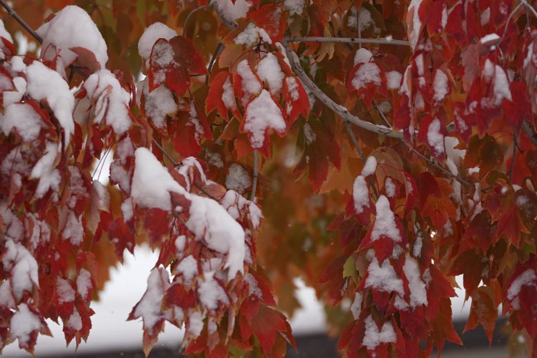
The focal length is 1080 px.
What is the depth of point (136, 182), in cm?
111.3
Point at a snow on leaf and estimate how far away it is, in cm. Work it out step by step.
Location: (262, 121)
Edge pixels: (263, 153), (266, 90)
Apparent size = sqrt((266 - 263)^2 + (153 - 90)^2) = 63 px
True size: about 7.5 cm
Depth = focal length * true size / apparent size = 1080 * 7.5 / 63 = 128.6 cm
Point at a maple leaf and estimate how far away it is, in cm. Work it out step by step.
Location: (174, 64)
Edge pixels: (150, 91), (193, 44)
Apparent size = sqrt((193 - 150)^2 + (91 - 44)^2) = 64 px
True size: about 8.3 cm
Depth = focal length * true size / apparent size = 1080 * 8.3 / 64 = 140.1 cm
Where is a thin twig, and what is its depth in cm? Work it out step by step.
Location: (348, 39)
Edge pixels: (286, 38), (408, 42)
Apparent size = sqrt((408 - 286)^2 + (42 - 38)^2) = 122 px
True size: about 16.5 cm
Depth = focal length * true size / apparent size = 1080 * 16.5 / 122 = 146.1 cm
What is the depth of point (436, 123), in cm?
121.9
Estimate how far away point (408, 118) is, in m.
1.254
